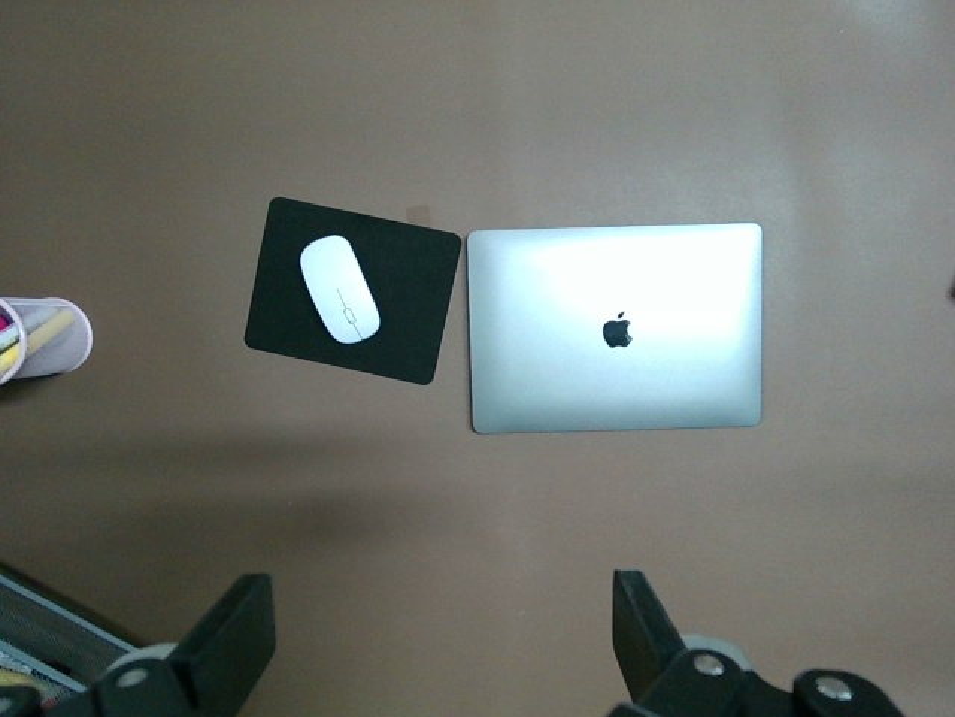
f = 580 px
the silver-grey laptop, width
20.9 cm
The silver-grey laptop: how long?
30.0 cm
